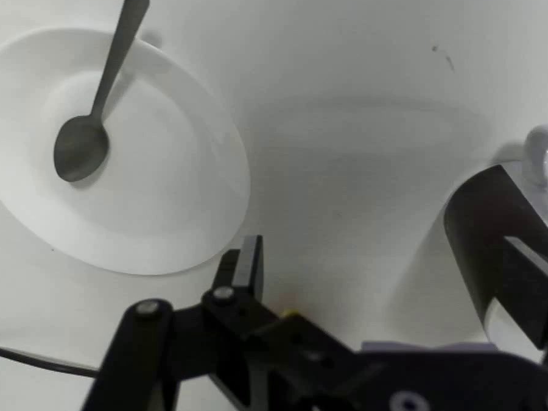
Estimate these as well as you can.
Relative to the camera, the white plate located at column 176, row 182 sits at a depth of 30 centimetres.
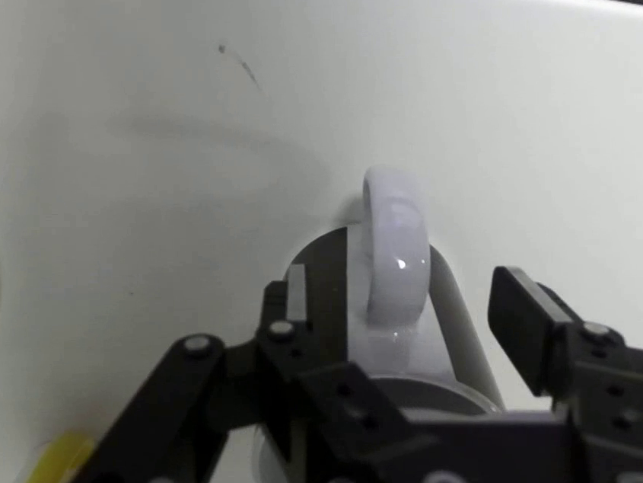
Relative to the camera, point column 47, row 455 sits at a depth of 26 centimetres.
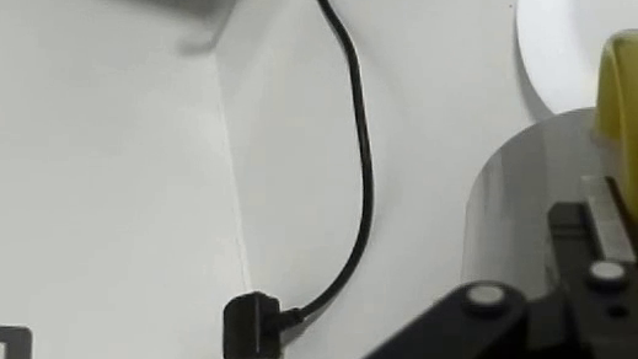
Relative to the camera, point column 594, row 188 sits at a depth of 16 centimetres.
